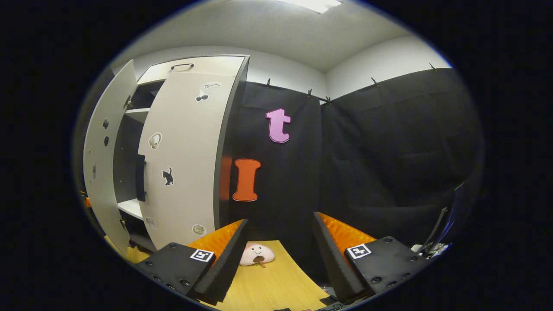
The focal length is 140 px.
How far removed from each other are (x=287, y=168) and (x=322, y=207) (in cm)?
47.4

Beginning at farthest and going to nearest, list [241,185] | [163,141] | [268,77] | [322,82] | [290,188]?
[322,82] → [268,77] → [290,188] → [241,185] → [163,141]

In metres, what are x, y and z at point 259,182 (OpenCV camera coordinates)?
(-0.114, 0.180, 0.881)

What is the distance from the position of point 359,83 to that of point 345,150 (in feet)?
4.39

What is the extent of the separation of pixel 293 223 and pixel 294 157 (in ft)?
1.90

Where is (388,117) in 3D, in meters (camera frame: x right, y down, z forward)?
(0.735, -0.309, 0.641)

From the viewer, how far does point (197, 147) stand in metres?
0.35

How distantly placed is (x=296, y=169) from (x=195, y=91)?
0.84 metres

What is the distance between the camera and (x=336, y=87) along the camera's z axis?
5.734ft

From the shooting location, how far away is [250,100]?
3.087 ft

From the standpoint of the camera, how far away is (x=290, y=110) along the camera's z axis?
3.442 feet

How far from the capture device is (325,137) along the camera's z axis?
3.626 ft

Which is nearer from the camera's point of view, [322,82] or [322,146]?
[322,146]

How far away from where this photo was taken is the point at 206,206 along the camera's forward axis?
349 mm

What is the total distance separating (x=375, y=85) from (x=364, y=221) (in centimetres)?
115.9

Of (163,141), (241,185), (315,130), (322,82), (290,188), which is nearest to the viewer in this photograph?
(163,141)

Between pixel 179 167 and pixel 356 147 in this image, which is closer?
pixel 179 167

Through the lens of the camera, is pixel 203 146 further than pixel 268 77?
No

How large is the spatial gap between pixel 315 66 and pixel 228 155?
8.559 feet

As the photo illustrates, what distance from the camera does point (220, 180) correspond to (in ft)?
1.28

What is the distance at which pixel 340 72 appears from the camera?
1.67m

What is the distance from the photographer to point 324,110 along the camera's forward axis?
1182 millimetres

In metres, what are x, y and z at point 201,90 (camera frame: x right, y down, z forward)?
(-0.252, -0.257, 0.355)
